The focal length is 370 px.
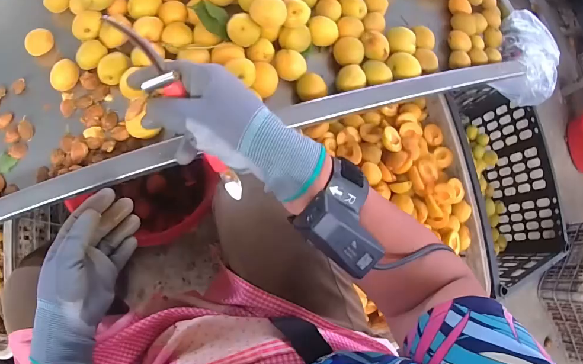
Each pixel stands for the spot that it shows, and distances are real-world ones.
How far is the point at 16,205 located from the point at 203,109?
0.284 metres

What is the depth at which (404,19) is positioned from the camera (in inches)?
22.78

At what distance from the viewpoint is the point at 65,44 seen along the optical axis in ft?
1.448

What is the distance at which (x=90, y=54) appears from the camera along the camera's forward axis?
40.6cm

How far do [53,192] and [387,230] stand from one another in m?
0.358

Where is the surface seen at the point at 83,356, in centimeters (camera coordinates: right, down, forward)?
(-18.0, 15.7, 25.9)

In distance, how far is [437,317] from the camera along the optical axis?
268 mm

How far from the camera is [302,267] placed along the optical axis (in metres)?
0.401

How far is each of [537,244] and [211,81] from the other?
100.7 centimetres

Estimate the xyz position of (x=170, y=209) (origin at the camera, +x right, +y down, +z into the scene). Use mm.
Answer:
(-255, 59, 739)

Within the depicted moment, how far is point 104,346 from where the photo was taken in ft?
1.090

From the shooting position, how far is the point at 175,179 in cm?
74.6

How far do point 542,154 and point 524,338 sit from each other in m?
0.791

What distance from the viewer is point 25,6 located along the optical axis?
422 millimetres

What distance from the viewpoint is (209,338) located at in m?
0.381

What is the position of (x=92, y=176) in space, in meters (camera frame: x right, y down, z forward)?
(-0.225, -0.008, 0.371)
